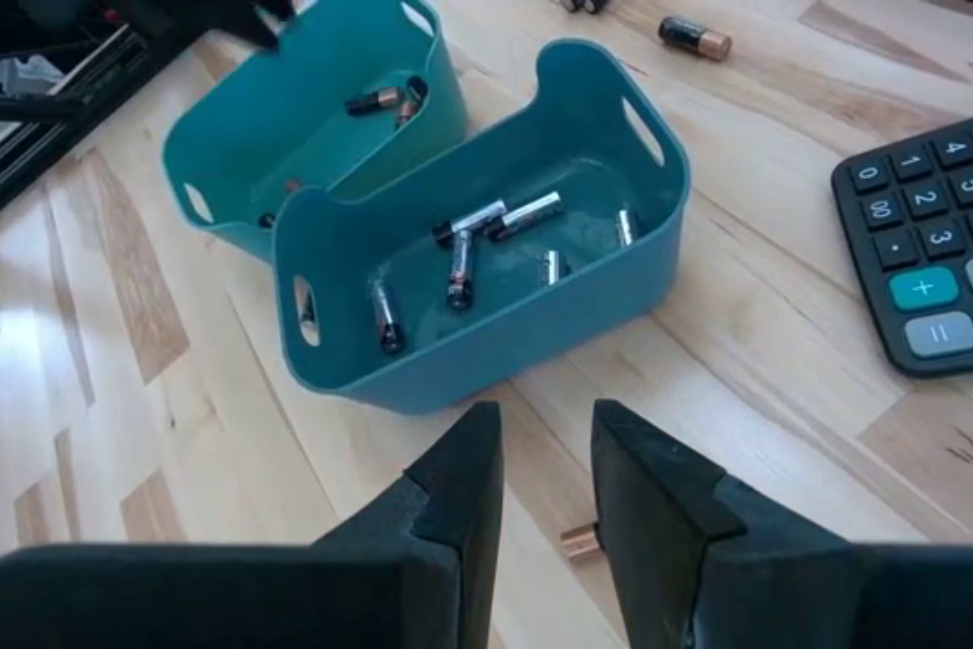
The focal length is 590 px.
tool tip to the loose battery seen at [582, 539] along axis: 12 cm.
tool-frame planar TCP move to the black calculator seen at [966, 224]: Right: 19 cm, up: 1 cm.
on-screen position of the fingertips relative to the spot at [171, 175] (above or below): Below.
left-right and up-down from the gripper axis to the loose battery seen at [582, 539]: Right: 3 cm, down: 12 cm.
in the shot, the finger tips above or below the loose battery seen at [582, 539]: Above.
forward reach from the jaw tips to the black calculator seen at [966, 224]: 15 cm.
